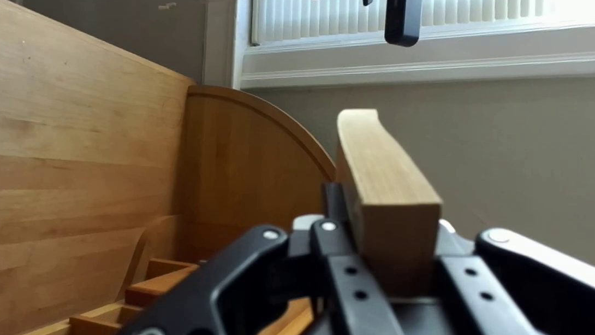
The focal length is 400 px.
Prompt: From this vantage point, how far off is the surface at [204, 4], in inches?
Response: roughly 35.6 inches

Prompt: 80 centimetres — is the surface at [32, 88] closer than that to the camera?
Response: yep

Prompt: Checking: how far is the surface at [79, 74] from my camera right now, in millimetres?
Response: roughly 577 millimetres

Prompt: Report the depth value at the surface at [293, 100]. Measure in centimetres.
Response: roughly 88.1 centimetres

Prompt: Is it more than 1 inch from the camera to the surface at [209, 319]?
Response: yep

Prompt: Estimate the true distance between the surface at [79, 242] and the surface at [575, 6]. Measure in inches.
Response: roughly 35.9 inches

